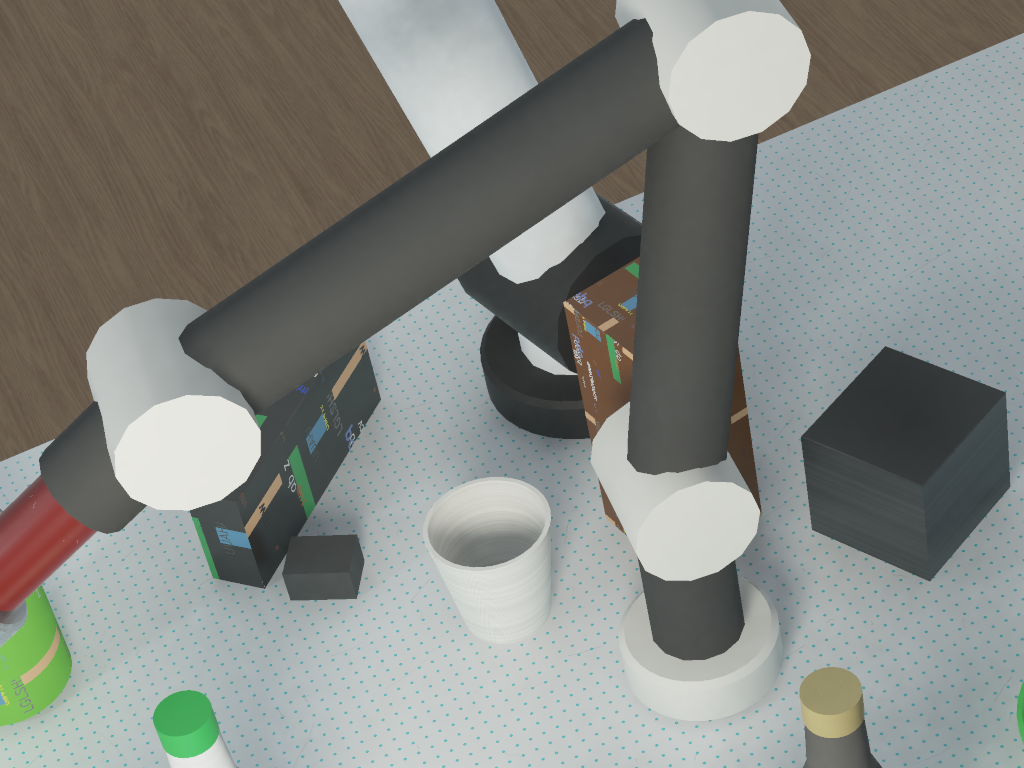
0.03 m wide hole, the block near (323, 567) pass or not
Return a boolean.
False

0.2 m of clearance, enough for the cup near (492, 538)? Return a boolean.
True

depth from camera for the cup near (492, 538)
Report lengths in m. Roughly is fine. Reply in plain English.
It's about 1.6 m away.

